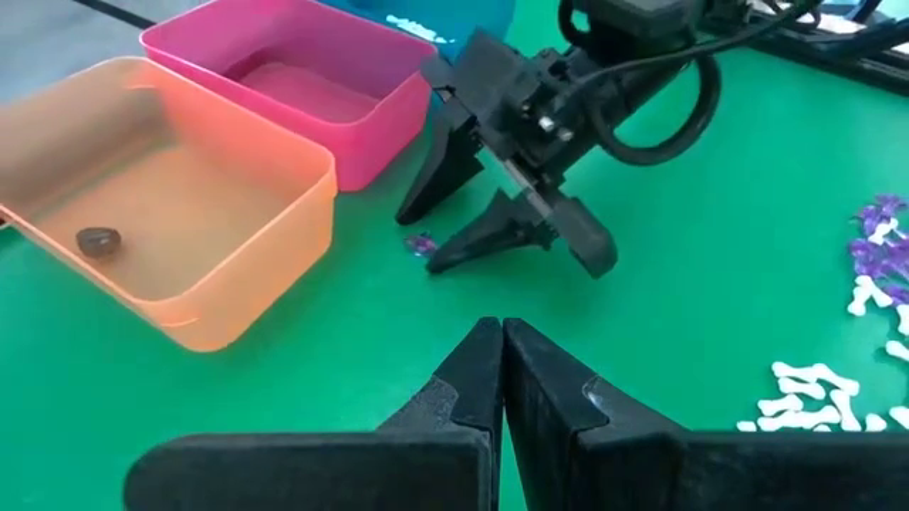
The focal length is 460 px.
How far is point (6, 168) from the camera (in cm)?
28.2
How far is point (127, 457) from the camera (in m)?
0.230
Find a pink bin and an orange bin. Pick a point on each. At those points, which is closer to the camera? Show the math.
Pink bin: at (304, 63), depth ≈ 43.8 cm
Orange bin: at (137, 156), depth ≈ 34.8 cm
Comparison: 34.8 < 43.8
Closer: orange bin
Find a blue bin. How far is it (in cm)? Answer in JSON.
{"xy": [443, 22], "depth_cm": 48.3}
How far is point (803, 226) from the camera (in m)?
0.389
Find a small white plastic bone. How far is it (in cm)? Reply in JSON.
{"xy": [793, 419], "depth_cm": 27.3}
